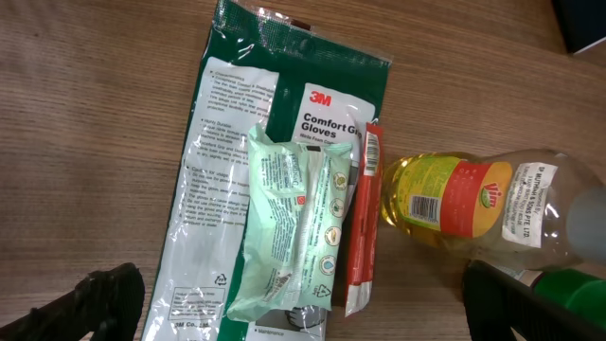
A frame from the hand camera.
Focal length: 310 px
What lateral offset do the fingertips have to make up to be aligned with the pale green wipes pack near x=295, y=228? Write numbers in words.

Five millimetres to the left

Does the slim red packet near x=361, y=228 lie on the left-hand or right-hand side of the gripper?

Right

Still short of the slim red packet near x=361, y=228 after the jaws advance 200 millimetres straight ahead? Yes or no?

No

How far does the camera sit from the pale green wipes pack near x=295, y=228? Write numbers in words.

One hundred ninety-one millimetres

